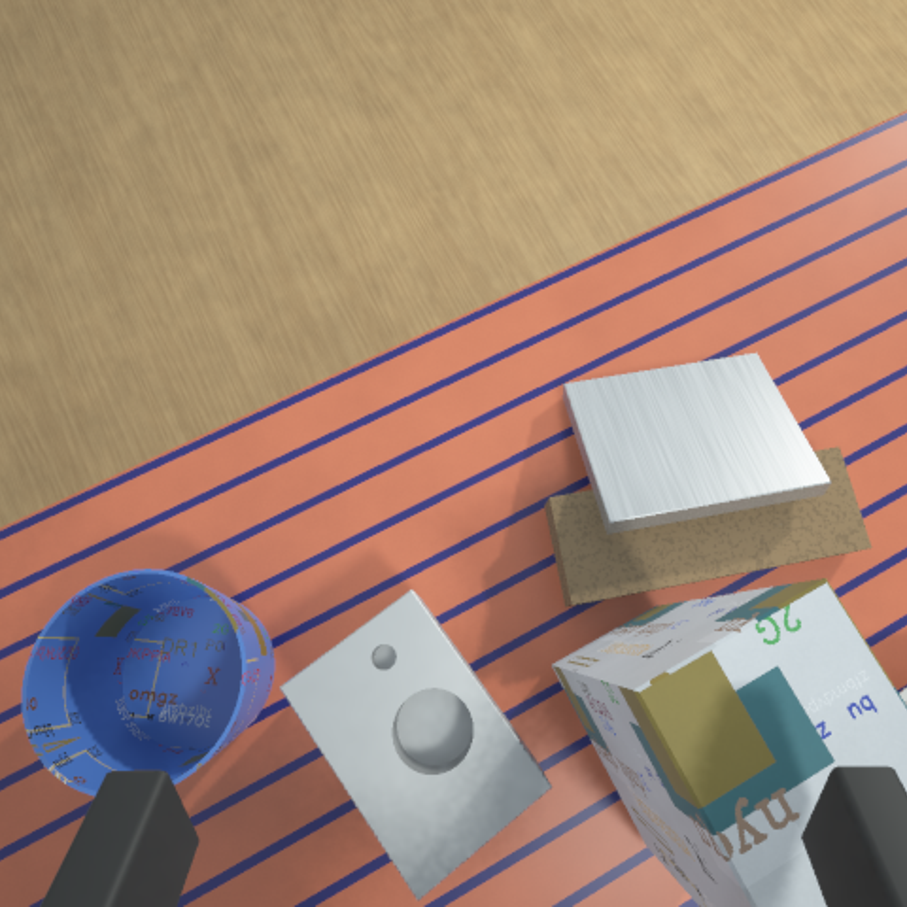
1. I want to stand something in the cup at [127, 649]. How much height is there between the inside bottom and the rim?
Approximately 0.05 meters
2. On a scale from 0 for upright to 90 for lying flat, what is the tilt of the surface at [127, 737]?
Approximately 6°
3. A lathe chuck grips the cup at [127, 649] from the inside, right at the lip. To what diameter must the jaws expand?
Approximately 0.07 meters
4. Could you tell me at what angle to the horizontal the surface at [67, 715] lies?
Approximately 85°
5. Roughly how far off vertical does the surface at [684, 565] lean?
Approximately 90°
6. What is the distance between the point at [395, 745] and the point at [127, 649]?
Approximately 0.12 meters
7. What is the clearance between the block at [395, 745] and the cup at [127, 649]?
Approximately 0.01 meters
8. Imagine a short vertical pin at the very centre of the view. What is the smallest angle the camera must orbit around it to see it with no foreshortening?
Approximately 75°
